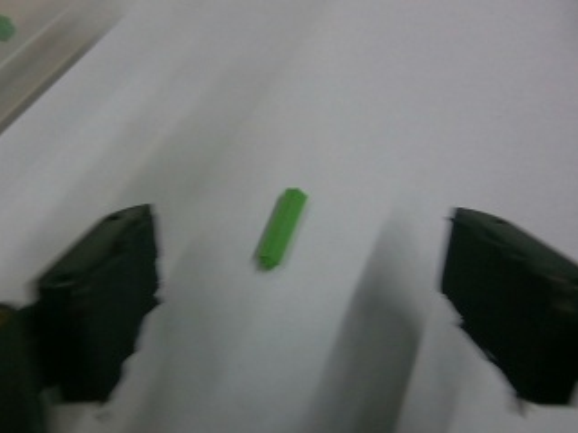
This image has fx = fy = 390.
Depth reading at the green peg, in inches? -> 4.5 in
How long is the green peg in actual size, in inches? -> 1.1 in
